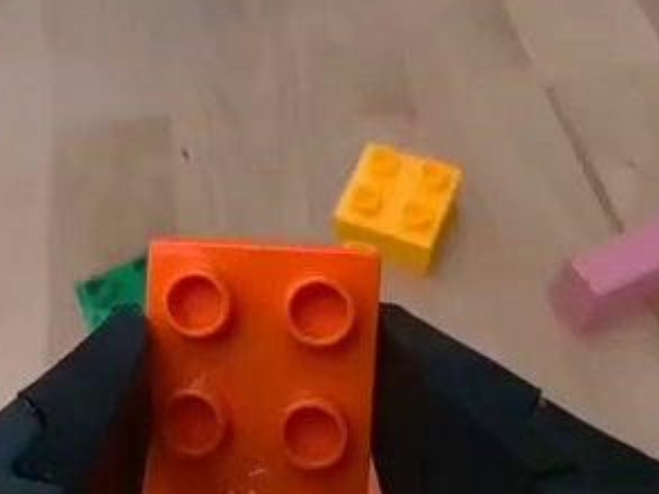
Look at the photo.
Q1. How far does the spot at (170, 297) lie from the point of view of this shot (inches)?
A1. 3.8

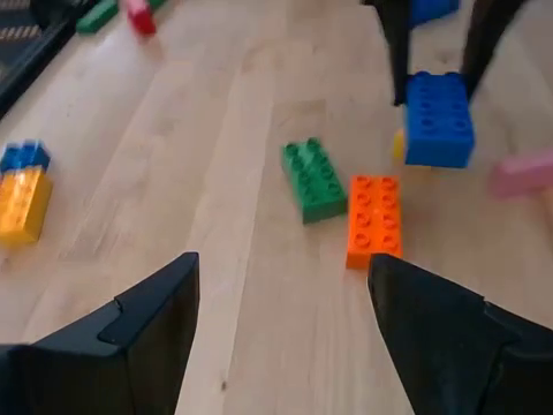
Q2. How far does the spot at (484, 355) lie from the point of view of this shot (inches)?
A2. 2.5

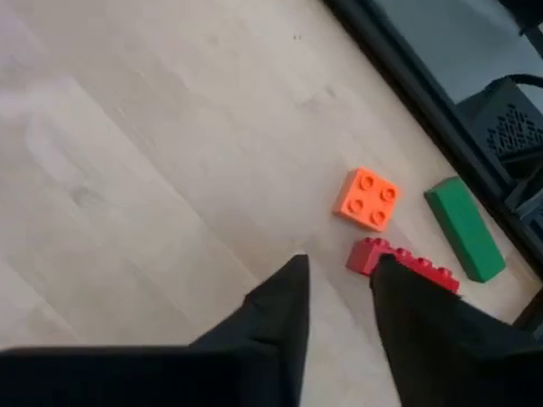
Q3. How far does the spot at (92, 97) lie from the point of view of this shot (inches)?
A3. 8.9

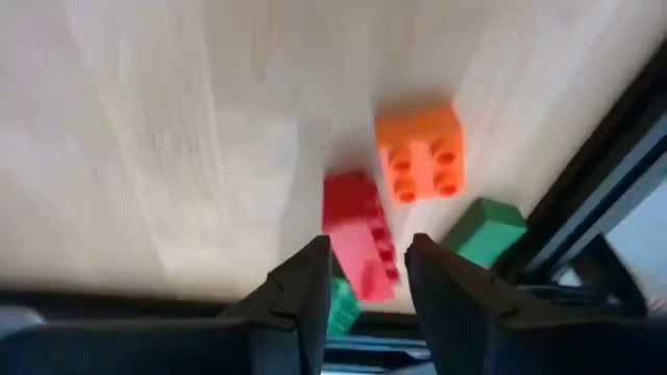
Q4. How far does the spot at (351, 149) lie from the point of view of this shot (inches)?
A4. 5.9

